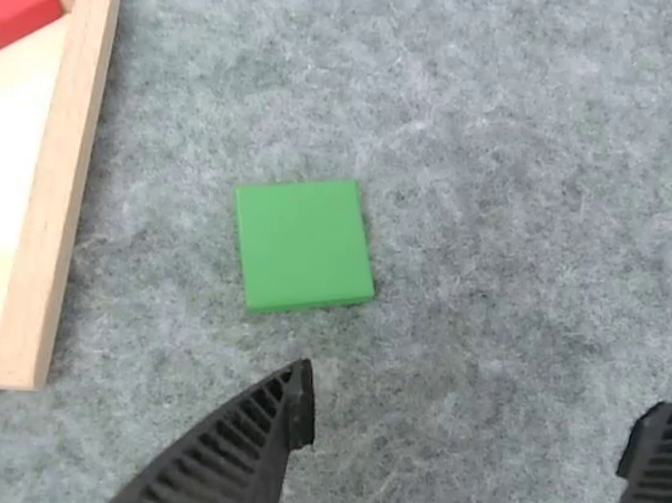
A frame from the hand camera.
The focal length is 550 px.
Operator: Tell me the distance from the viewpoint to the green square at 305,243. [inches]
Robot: 6.1 in
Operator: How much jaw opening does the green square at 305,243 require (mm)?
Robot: 37 mm
